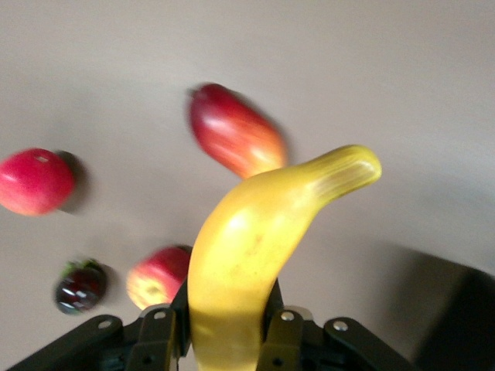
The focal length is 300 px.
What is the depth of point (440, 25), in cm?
27.5
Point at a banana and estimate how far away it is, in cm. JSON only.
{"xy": [251, 233], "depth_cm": 11.9}
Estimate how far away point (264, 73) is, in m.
0.314
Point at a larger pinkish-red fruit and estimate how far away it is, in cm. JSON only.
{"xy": [36, 179], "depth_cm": 33.0}
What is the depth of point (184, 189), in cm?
35.5
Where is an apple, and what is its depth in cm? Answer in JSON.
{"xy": [155, 278], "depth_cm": 31.2}
